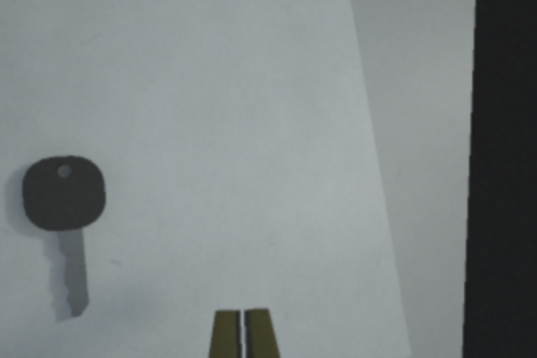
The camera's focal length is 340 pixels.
What movement along the gripper's own three axes takes its tips to the key?
About 51 millimeters to the left, 19 millimeters up and 24 millimeters forward.
